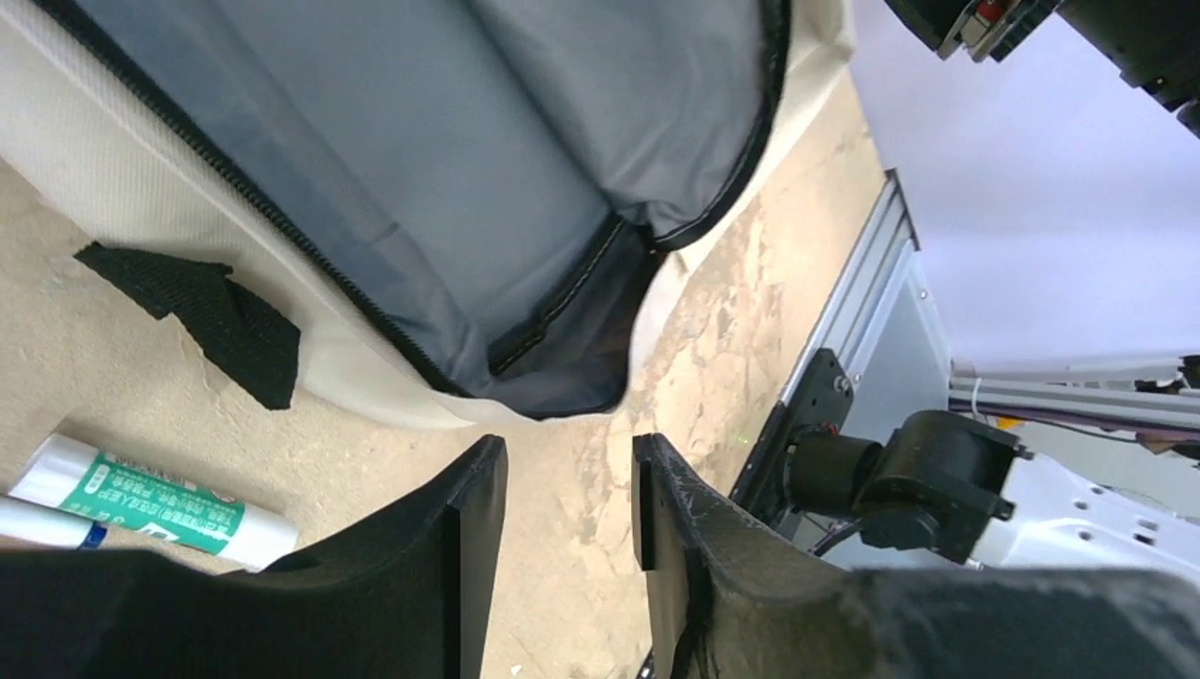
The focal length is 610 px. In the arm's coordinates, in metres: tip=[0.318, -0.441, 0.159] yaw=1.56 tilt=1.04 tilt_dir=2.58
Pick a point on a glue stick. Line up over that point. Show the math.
Glue stick: at (85, 481)
Where the gripper would land: (383, 408)
Offset right in the image ≈ -0.089 m
Offset up in the image ≈ -0.017 m
Image right, in the arm's axes = (cos(yaw), sin(yaw)) = (cos(1.56), sin(1.56)) = (0.011, 1.000)
Image up, in the arm's axes = (-sin(yaw), cos(yaw)) = (-1.000, 0.011)
Move = offset right * image right + offset up * image up = -0.089 * (0.011, 1.000) + (-0.017) * (-1.000, 0.011) = (0.016, -0.089) m
Target = tip + move = (0.318, -0.441) + (0.016, -0.089) = (0.334, -0.530) m
Length of the move = sqrt(0.016^2 + (-0.089)^2) = 0.090 m
Already lined up (within 0.02 m)? 0.090 >= 0.02, so no
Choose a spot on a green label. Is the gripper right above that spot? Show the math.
Green label: at (135, 498)
Where the gripper would land: (383, 408)
Offset right in the image ≈ -0.077 m
Offset up in the image ≈ -0.024 m
Image right, in the arm's axes = (cos(yaw), sin(yaw)) = (cos(1.56), sin(1.56)) = (0.011, 1.000)
Image up, in the arm's axes = (-sin(yaw), cos(yaw)) = (-1.000, 0.011)
Move = offset right * image right + offset up * image up = -0.077 * (0.011, 1.000) + (-0.024) * (-1.000, 0.011) = (0.023, -0.077) m
Target = tip + move = (0.318, -0.441) + (0.023, -0.077) = (0.341, -0.518) m
Length of the move = sqrt(0.023^2 + (-0.077)^2) = 0.080 m
Lined up (within 0.02 m)? 0.080 >= 0.02, so no
